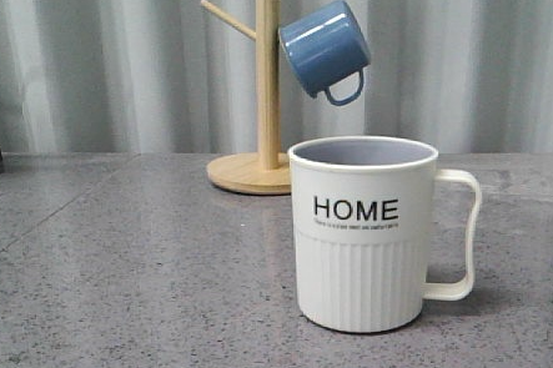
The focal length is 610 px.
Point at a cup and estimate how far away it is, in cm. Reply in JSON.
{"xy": [362, 233], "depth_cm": 31.8}
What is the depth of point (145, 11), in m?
0.718
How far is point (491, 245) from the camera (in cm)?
47.2
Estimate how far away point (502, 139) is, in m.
0.795
